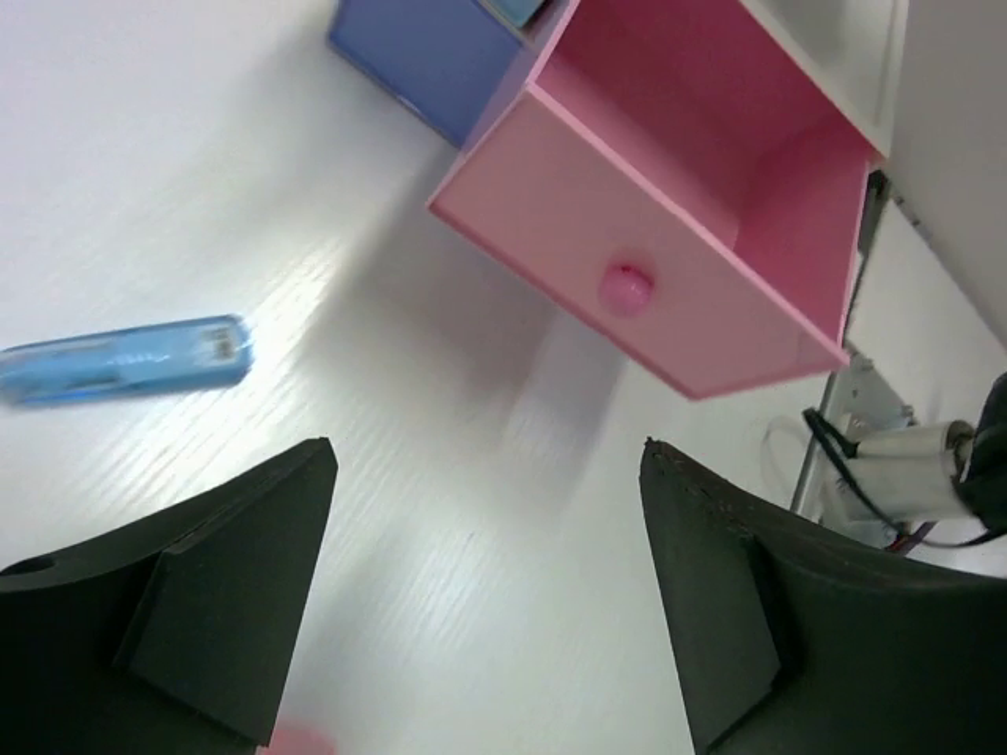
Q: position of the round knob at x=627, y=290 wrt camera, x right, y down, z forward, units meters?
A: [0.042, -0.031, 0.219]
